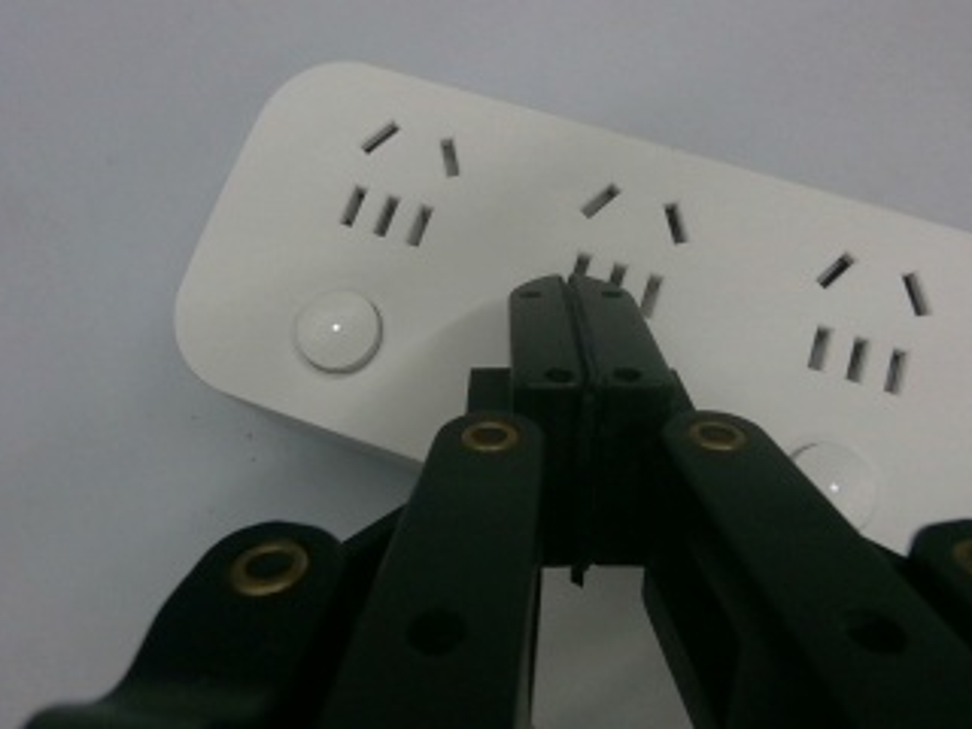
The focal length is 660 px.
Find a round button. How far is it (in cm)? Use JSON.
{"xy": [338, 329], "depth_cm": 11.3}
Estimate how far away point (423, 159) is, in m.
0.123
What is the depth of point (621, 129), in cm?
15.7
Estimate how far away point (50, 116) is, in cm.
16.3
